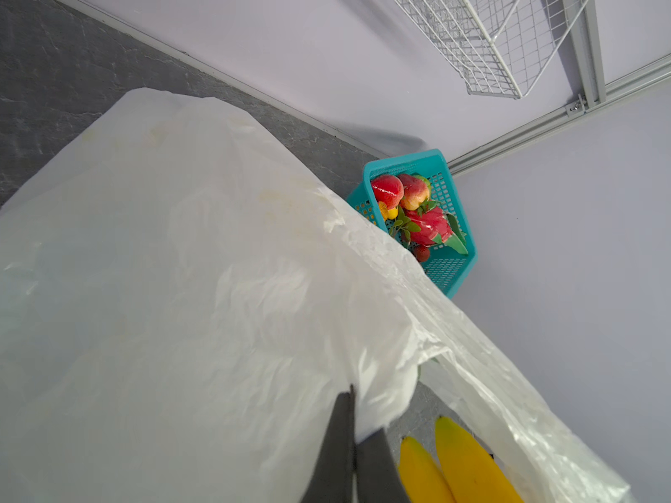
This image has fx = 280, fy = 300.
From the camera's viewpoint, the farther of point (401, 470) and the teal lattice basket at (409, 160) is the teal lattice basket at (409, 160).
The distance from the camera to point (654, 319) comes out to 0.526m.
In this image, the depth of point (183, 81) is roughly 0.371m.
